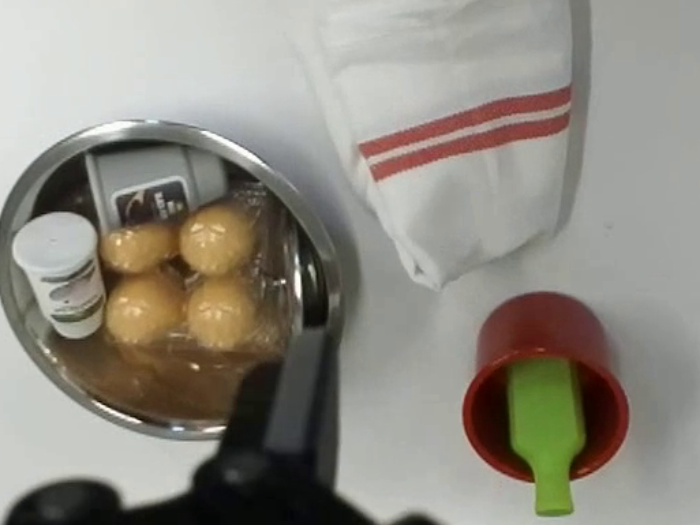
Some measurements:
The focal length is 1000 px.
[request] Using depth, how far is the surface at <681, 122> from the red cup at <500, 327>? No need to be exact.
[reply] Roughly 6 inches
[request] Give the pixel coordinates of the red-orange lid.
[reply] I can't spot any red-orange lid.
[request] How far is the silver bowl at <145, 132> from me, looking through this camera? No need to be exact.
[reply] Roughly 21 inches
[request] does the camera sit more than 11 inches from the white towel at <472, 55>
Answer yes or no.
[reply] Yes
[request] Find the distance between the green utensil and the camera. No need to be exact.
[reply] Roughly 21 inches
[request] How far away from the viewer does the surface at <385, 19> sit? No need to be exact.
[reply] Roughly 20 inches
[request] What distance separates the surface at <459, 124> from the surface at <410, 396>? No need to be exact.
[reply] Roughly 8 inches
